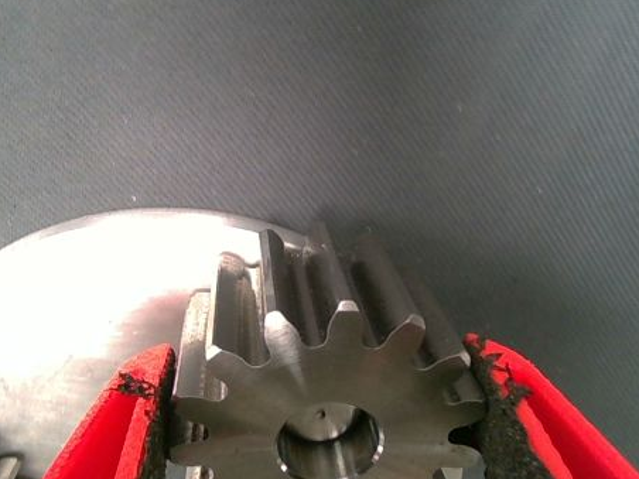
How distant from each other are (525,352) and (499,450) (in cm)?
5.7

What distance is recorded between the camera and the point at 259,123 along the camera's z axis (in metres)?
0.104

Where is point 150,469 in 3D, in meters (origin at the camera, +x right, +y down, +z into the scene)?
(-0.022, 0.030, 0.071)

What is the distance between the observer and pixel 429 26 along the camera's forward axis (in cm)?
10.3

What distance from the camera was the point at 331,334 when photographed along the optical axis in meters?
0.075

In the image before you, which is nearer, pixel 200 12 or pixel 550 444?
pixel 550 444

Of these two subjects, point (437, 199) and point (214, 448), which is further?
point (437, 199)

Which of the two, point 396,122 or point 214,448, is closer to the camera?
point 214,448

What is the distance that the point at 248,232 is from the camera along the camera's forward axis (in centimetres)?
10.7

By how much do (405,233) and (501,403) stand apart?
4.5cm

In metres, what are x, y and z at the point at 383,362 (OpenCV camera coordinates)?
(0.009, 0.017, 0.078)

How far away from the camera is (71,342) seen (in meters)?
0.109

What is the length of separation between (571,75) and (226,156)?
0.071 m

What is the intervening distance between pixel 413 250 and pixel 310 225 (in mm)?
25

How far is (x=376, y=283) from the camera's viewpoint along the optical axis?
0.087 metres

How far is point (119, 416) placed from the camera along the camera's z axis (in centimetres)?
7.2

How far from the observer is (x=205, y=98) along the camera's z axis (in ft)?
0.330
